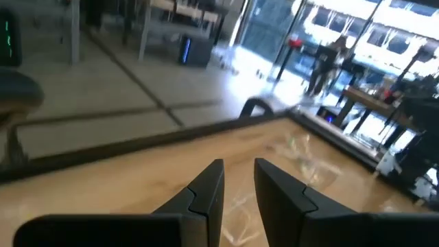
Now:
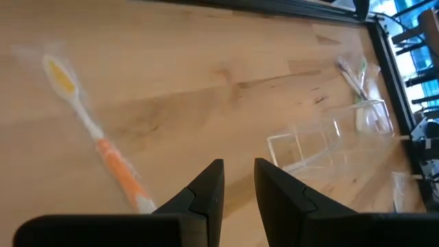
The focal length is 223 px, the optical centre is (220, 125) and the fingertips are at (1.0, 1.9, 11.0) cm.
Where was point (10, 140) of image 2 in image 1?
out of view
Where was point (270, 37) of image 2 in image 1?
[196, 150]
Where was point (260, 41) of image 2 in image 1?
[188, 155]
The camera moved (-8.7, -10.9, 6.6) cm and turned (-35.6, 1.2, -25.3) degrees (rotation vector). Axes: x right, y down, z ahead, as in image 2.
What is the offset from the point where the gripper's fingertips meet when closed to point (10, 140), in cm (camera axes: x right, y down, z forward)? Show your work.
In image 1: out of view, so can't triangulate
Depth by eye ≈ 13.8 cm
Right of the camera ≈ -13.2 cm
Down from the camera ≈ 1.0 cm
Offset = (right, down, depth) - fingertips = (-13.2, 1.0, 13.8) - (1.0, 1.9, 11.0) = (-14.2, -0.9, 2.8) cm
If I closed now, would that point be between the fingertips? no
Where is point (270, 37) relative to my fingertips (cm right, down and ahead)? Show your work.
In image 1: (196, 150)
Lens distortion: small
With the camera's turn undone = (196, 150) rotated by (35.6, -1.2, 25.3) degrees = (212, -12)
Parallax in x = 212 - 270 = -58 px
Pixels from centre = 212 - 220 = -8 px
Depth = (focal length × move right - pixels from centre × move ahead) / parallax = (223 × (-8.7) - (-8) × 6.6) / (-58) = (-1940.1 - (-52.8)) / (-58) = -1887.3 / (-58) = 32.5 cm
Right of the camera = (x - centre x) × depth / focal length = (270 - 220) × 32.5 / 223 = 7.3 cm
Down from the camera = (y - centre y) × depth / focal length = (37 - 125) × 32.5 / 223 = -12.8 cm
Offset = (right, down, depth) - fingertips = (7.3, -12.8, 32.5) - (1.0, 1.9, 11.0) = (6.3, -14.7, 21.5) cm
If I closed now, would that point be between the fingertips? no
